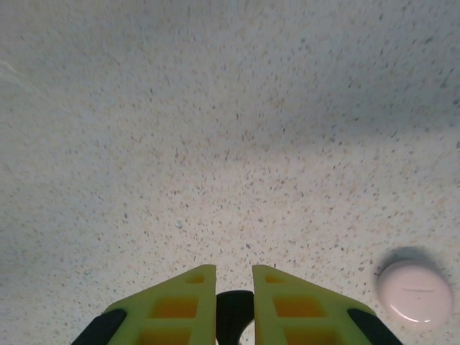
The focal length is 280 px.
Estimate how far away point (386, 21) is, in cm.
25.8
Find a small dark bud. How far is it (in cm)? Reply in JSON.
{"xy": [234, 317], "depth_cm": 9.0}
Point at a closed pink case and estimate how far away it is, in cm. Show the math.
Position in the image: (415, 293)
Opposite edges: (400, 321), (430, 269)
Apparent span = sqrt((430 - 400)^2 + (321 - 269)^2) = 60 px
Physical span: about 4.5 cm
Distance = focal length * physical span / apparent span = 280 * 4.5 / 60 = 21.0 cm
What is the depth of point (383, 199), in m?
0.236
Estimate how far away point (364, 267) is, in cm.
23.3
